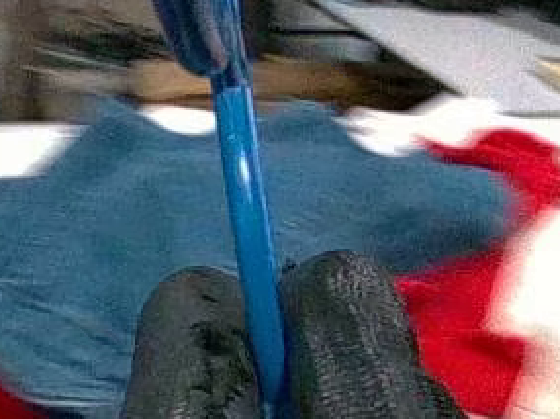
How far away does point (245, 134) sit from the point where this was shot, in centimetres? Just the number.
9.3
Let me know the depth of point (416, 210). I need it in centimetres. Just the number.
38.4
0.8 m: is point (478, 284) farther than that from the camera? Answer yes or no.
no
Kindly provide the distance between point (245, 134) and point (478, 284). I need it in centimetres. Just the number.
28.3
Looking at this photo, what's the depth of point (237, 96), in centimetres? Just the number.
9.5
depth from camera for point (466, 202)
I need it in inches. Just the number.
15.5
